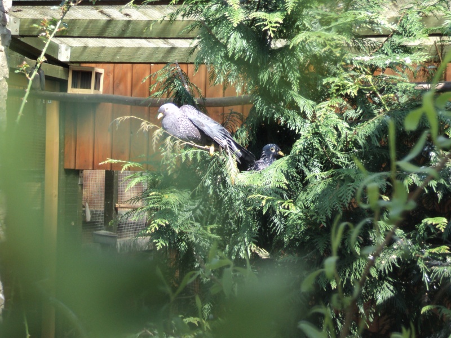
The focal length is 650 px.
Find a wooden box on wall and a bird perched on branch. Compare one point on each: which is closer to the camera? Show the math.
Wooden box on wall: pixel (85, 80), depth: about 276.7 cm
Bird perched on branch: pixel (201, 130), depth: about 227.6 cm
Depths: 227.6 < 276.7
Closer: bird perched on branch
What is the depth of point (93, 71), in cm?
271.4
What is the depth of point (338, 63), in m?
1.958
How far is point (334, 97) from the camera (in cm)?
195.1
